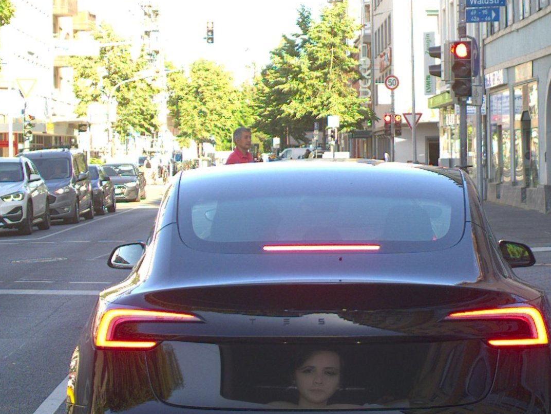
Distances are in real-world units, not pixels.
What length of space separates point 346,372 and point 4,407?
518cm

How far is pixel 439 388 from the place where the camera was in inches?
229

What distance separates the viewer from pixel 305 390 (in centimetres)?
573

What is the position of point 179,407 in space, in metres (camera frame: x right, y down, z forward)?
(-0.31, 0.64, 5.74)

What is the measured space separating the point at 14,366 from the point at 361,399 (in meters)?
7.26

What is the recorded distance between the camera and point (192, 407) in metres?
5.72

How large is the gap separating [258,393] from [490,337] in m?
0.78

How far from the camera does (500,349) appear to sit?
222 inches

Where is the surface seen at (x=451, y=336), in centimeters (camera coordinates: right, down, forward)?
(57, 42, 573)

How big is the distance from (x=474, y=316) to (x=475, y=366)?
0.53 ft

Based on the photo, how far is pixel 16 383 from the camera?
11617 mm

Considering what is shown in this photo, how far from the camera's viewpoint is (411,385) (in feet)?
18.8

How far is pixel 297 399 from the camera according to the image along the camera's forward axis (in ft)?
18.7

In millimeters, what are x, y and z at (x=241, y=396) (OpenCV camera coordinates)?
(-109, 608, 5716)

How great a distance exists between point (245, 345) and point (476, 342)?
30.1 inches

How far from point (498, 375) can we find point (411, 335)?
0.31m

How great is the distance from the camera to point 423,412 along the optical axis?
18.5ft

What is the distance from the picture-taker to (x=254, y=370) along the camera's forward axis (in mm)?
5706
